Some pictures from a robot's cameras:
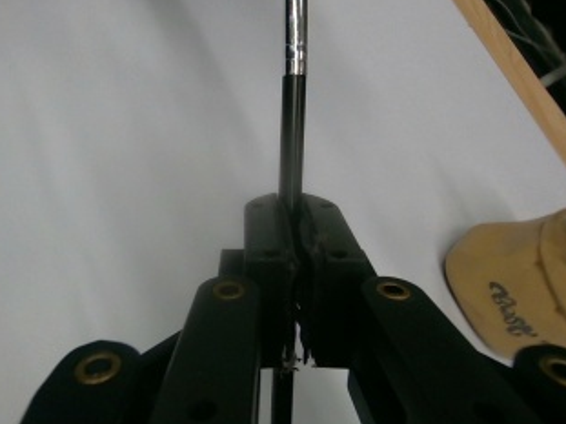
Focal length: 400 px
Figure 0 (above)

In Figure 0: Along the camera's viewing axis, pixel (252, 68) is 248 mm out.
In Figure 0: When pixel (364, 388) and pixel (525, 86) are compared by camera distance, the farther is pixel (525, 86).
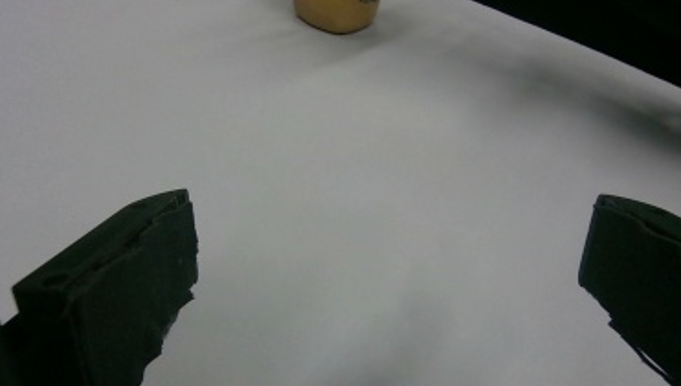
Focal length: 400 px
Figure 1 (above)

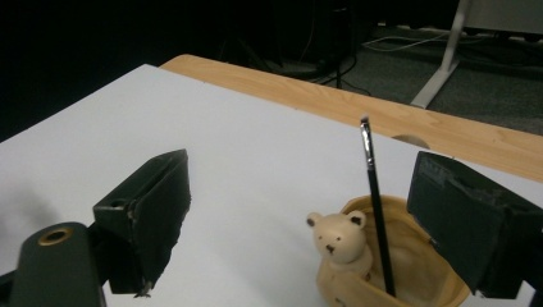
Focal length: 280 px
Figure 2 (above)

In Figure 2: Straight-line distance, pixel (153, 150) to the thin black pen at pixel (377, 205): 312 mm.
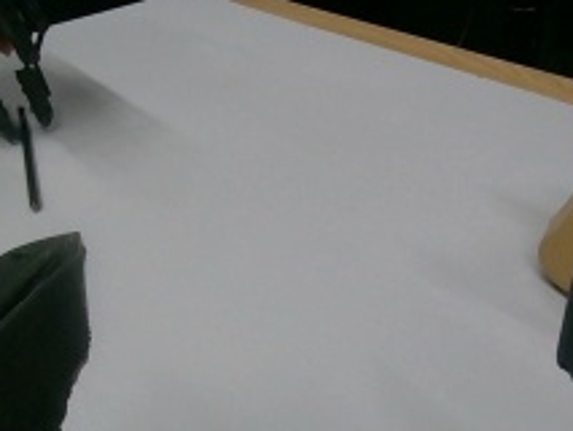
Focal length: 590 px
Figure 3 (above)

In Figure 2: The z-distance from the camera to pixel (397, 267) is 210 mm.
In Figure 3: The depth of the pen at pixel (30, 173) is 360 mm.
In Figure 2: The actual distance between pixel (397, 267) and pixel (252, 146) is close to 211 mm.
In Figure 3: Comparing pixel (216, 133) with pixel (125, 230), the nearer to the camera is pixel (125, 230).
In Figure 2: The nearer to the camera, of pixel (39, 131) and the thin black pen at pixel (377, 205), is the thin black pen at pixel (377, 205).
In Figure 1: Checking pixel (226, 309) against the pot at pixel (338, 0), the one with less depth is pixel (226, 309).
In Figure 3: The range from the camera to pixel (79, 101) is 459 mm.
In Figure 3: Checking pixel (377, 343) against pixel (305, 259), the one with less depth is pixel (377, 343).
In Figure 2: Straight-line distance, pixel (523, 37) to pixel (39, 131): 2197 mm.
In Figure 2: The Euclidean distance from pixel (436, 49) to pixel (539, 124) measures 752 mm.
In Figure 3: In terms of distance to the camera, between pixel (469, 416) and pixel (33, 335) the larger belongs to pixel (469, 416).
